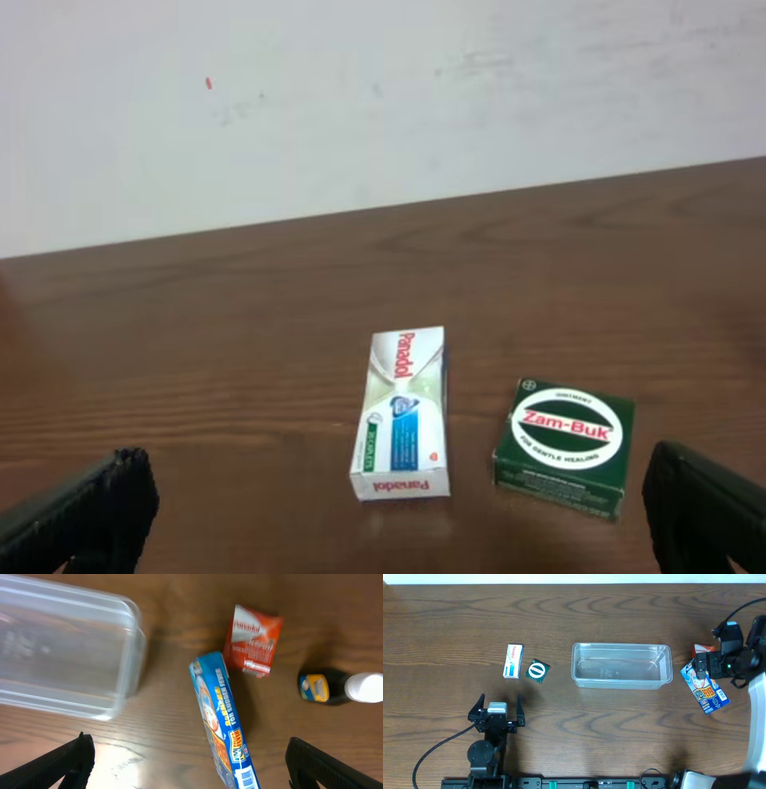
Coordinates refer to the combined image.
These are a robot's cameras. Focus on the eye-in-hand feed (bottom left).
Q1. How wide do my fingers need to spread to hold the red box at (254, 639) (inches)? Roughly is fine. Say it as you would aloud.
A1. three inches

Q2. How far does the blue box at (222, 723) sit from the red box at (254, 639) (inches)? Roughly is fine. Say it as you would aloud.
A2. five inches

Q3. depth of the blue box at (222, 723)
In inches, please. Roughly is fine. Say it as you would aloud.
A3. eight inches

